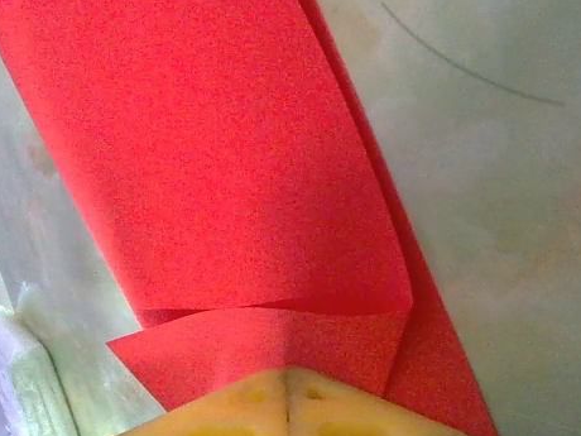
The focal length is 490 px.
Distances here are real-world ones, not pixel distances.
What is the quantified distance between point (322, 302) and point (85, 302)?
0.132 meters

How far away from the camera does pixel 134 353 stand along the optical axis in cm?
13.7

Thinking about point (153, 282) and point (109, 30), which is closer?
point (109, 30)

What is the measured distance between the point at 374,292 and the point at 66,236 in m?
0.135

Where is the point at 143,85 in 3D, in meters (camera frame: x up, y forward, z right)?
(0.025, 0.091, -0.028)

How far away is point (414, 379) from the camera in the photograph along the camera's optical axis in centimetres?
7.2

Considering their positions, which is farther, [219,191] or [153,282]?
[153,282]

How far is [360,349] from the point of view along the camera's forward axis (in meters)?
0.076

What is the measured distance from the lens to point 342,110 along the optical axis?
0.207 ft

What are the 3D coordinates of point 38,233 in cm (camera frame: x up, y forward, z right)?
(-0.6, 19.6, -10.2)

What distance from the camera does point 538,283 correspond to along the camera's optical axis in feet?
0.175

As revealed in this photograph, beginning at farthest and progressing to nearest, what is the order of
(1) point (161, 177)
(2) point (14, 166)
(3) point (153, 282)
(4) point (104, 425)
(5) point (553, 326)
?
(4) point (104, 425), (2) point (14, 166), (3) point (153, 282), (1) point (161, 177), (5) point (553, 326)

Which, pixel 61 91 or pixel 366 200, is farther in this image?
pixel 61 91

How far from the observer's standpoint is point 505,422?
0.207ft

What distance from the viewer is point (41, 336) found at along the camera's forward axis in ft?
0.869

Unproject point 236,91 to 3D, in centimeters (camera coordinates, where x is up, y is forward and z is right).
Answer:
(1.9, 7.4, -0.8)

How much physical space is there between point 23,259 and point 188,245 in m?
0.168

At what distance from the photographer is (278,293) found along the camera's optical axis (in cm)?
8.6

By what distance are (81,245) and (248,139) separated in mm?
107

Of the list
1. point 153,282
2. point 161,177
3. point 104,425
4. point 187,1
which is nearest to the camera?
point 187,1

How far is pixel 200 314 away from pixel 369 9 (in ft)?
0.248

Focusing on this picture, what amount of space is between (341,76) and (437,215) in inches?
0.82

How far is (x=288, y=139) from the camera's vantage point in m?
0.071
